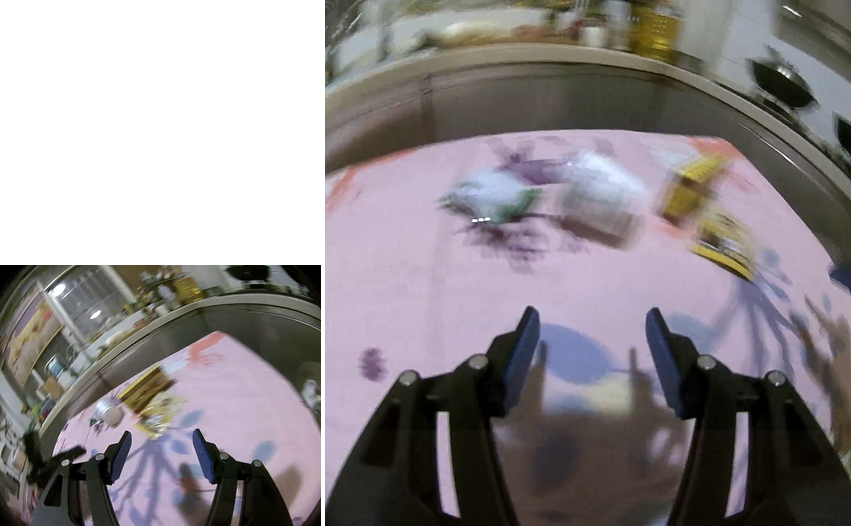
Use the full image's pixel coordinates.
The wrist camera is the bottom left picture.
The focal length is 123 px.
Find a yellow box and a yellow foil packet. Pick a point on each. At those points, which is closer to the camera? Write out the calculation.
Yellow box: at (144, 389), depth ~ 28.0 cm
Yellow foil packet: at (160, 418), depth ~ 24.1 cm
Depths: 24.1 < 28.0
Answer: yellow foil packet
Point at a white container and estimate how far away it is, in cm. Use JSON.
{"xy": [109, 410], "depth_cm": 29.7}
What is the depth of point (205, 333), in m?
0.727
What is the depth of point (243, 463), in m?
0.067
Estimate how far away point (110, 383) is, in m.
0.709
